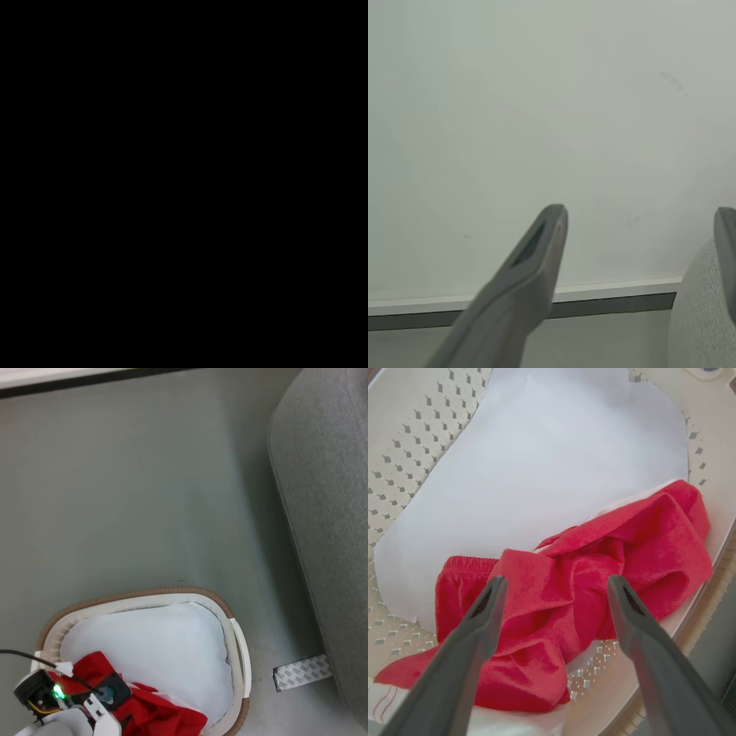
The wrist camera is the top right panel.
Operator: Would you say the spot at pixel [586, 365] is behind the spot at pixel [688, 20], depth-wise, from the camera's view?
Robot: Yep.
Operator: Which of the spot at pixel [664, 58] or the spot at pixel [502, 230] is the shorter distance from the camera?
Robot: The spot at pixel [664, 58].
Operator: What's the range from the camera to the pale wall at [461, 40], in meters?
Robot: Approx. 0.536 m.
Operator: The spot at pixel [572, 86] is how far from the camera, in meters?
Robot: Approx. 0.534 m.
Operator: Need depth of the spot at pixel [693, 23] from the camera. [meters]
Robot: Approx. 0.468 m.
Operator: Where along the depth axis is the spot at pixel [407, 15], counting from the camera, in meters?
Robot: Approx. 0.535 m.
